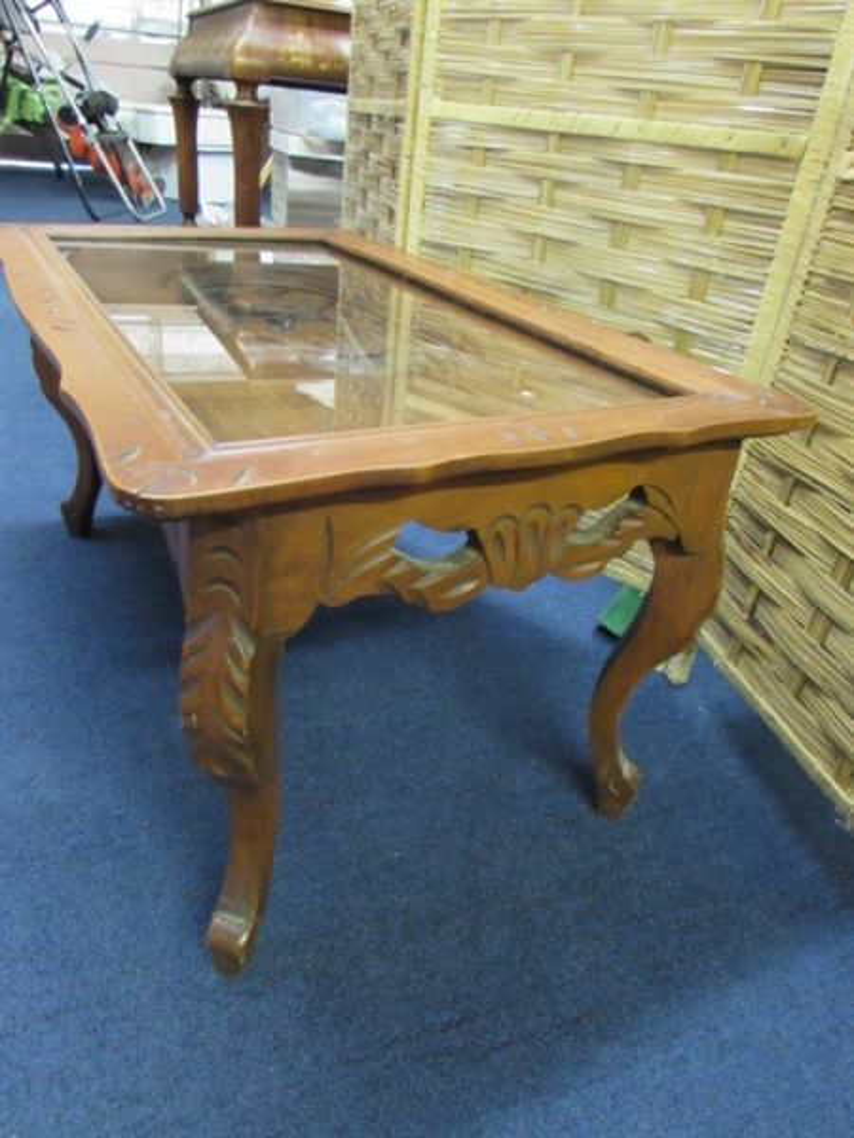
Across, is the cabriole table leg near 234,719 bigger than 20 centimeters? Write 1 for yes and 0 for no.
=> 0
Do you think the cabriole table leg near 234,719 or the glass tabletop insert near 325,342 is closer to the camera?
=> The cabriole table leg.
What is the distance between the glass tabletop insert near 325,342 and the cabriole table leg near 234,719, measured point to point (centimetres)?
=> 45.3 centimeters.
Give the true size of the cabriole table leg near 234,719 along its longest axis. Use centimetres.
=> 35.0 centimeters.
